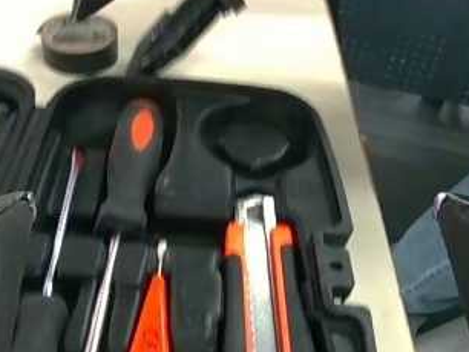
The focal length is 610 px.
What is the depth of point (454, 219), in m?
0.099
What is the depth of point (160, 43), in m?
0.351
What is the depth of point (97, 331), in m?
0.225
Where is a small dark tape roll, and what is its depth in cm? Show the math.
Pixel: (77, 48)
Endpoints: (42, 44), (117, 44)
Apparent size = 117 - 42 = 75 px
True size ≈ 4.6 cm
Depth = focal length * true size / apparent size = 610 * 4.6 / 75 = 37.4 cm
